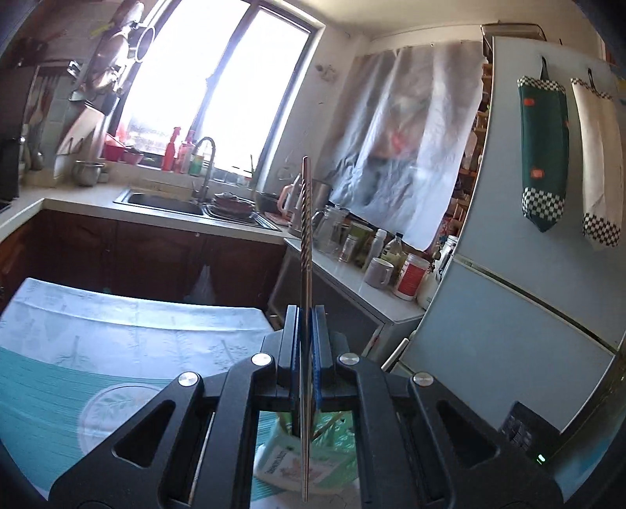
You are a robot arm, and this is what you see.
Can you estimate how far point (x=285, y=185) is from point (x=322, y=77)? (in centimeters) Roughly 98.2 centimeters.
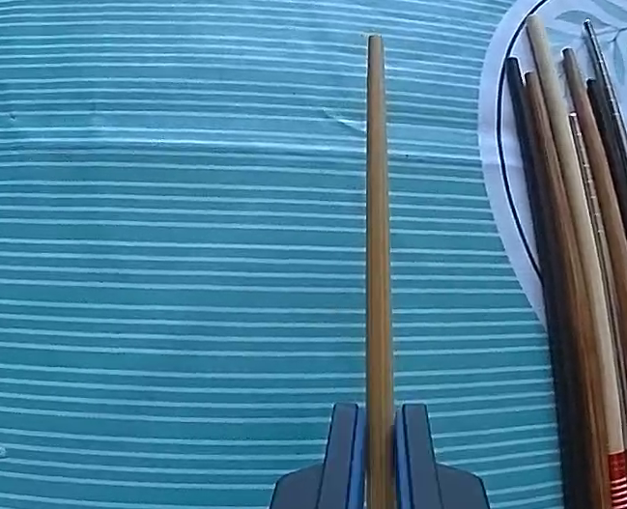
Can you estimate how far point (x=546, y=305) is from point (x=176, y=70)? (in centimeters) Roughly 18.0 centimeters.
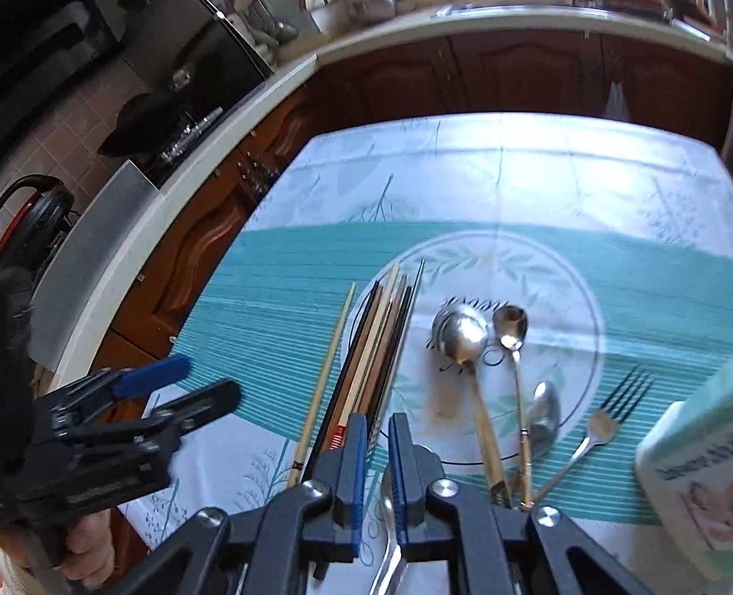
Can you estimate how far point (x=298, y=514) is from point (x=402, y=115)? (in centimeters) Roughly 97.1 centimeters.
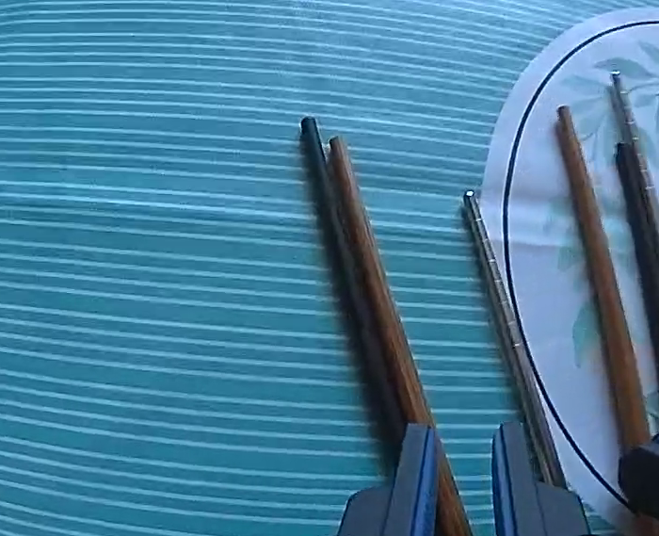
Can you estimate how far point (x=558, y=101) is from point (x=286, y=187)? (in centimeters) Roughly 12.0 centimeters.
